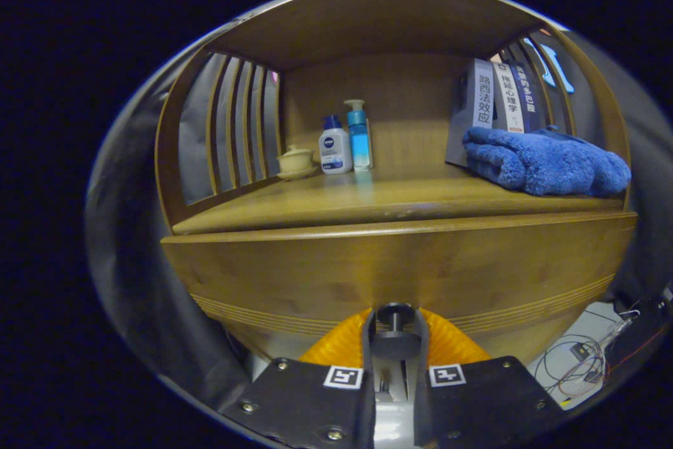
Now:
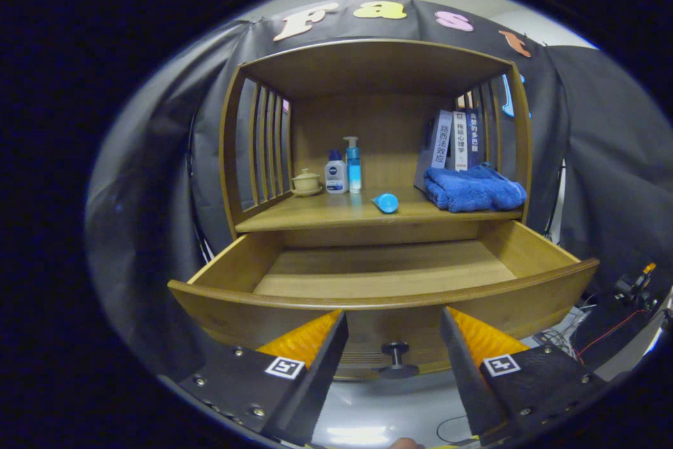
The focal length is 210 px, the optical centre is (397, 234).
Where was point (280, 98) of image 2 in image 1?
[262, 69]
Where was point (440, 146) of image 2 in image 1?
[483, 100]
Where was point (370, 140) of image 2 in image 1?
[381, 107]
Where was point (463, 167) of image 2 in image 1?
[519, 131]
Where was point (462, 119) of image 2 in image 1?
[506, 71]
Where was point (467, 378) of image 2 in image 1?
on the gripper
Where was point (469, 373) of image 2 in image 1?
on the gripper
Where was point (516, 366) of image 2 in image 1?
on the gripper
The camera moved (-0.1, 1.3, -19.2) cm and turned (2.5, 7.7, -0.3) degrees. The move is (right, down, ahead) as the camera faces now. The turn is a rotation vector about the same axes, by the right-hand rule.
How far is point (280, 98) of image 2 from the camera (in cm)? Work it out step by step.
Same point in image 1: (262, 69)
Lens distortion: too large to triangulate
Estimated depth ~ 39.8 cm
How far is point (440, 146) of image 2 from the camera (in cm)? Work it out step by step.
Same point in image 1: (483, 100)
Lens distortion: too large to triangulate
Estimated depth ~ 47.8 cm
